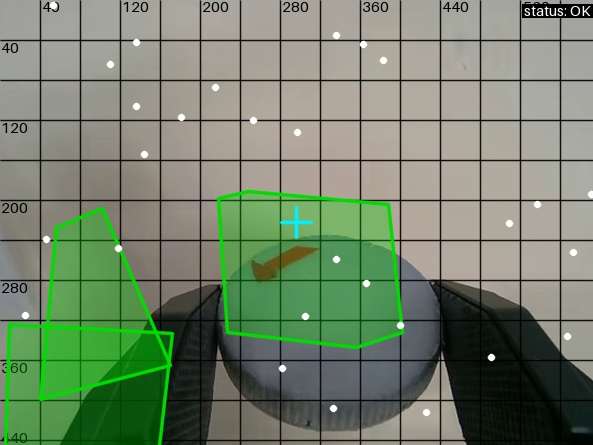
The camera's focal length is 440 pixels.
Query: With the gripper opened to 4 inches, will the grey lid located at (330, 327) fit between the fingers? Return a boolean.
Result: True
